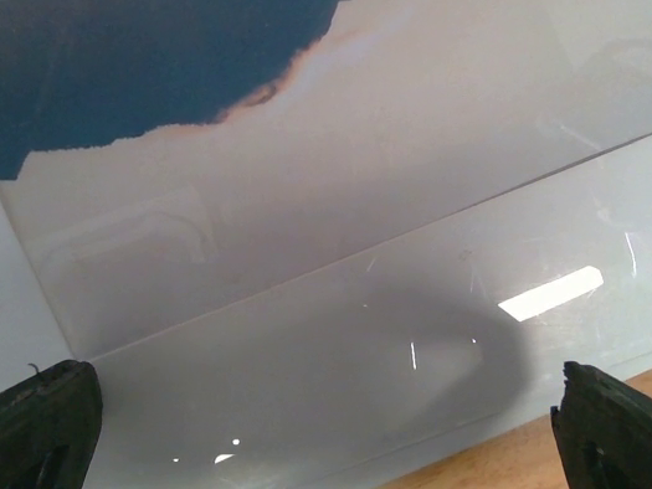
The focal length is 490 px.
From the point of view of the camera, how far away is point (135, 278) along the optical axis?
9.8cm

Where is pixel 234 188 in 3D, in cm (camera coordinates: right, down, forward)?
(-1.8, -1.1, 9.7)

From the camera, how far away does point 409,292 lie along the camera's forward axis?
10.4cm

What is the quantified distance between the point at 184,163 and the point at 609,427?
87 millimetres

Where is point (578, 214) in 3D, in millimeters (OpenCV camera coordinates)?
(55, -7, 106)

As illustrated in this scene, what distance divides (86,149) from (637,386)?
0.13 metres

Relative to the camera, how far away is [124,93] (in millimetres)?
93

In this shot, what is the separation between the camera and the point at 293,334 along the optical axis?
103 millimetres

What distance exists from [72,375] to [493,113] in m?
0.10

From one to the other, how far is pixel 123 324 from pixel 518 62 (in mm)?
98

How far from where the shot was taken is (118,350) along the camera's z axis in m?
0.10

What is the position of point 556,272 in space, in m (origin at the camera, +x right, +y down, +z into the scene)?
(0.051, 0.006, 0.107)

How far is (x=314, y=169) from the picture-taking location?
99mm

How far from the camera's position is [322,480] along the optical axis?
0.11 metres

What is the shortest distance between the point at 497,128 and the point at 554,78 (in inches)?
0.64

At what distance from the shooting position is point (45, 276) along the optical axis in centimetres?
9.6

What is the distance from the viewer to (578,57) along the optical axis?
10.1 cm

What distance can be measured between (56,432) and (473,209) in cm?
8.8
